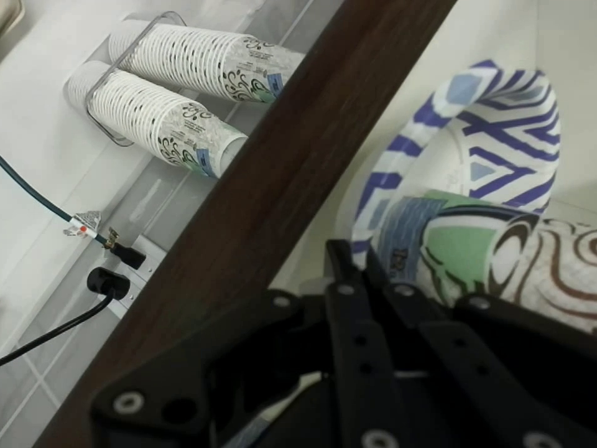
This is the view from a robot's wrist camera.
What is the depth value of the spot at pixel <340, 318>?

The depth is 0.111 m.

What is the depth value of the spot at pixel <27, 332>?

The depth is 0.712 m.

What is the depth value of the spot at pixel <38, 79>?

The depth is 0.681 m.

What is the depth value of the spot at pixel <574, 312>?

The depth is 0.136 m.

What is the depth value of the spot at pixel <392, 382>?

The depth is 0.087 m.

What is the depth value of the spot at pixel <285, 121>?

The depth is 0.214 m.

